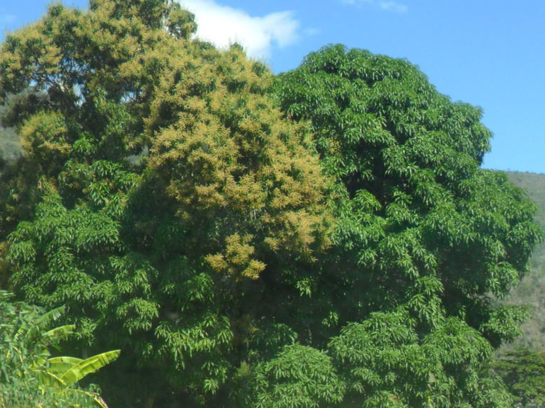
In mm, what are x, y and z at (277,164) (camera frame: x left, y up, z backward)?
(-78, 723, -14344)

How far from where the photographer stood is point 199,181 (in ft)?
46.1

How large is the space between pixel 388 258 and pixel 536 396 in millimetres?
20174

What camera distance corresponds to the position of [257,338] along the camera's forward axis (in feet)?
52.2

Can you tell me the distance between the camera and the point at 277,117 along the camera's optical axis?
1504 cm

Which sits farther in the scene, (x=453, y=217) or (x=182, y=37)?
(x=182, y=37)

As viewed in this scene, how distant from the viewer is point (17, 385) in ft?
22.8

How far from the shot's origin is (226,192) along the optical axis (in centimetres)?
1395

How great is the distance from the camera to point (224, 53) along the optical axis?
1580 cm

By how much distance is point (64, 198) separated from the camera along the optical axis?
54.0 ft

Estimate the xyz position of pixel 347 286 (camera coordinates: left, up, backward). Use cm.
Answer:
(-163, -181, -1689)

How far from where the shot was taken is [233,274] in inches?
582

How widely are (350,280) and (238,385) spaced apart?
10.8 feet

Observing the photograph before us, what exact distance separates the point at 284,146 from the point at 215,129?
1438 mm

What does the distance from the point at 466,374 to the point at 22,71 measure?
471 inches

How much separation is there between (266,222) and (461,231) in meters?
4.05

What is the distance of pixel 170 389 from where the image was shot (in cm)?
1792

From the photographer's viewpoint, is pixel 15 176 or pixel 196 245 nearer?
pixel 196 245

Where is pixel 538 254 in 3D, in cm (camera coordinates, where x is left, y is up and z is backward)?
(-2638, -505, -7787)

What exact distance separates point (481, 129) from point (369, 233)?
4573mm

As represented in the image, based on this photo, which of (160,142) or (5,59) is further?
(5,59)
